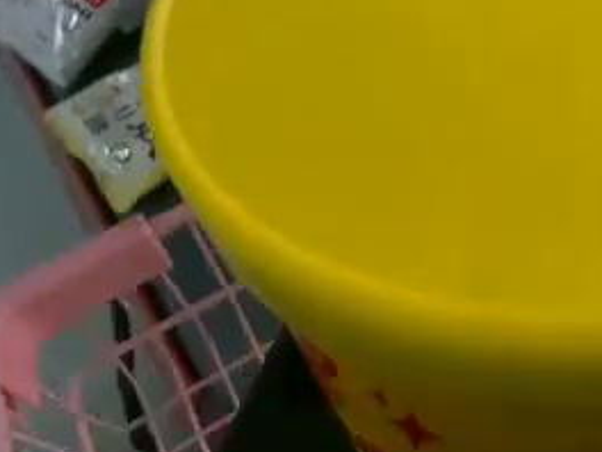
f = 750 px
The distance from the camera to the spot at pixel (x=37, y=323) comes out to 32.3 cm.
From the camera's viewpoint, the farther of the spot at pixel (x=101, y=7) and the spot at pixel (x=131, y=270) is the spot at pixel (x=101, y=7).
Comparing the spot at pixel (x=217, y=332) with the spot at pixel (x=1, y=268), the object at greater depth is the spot at pixel (x=1, y=268).
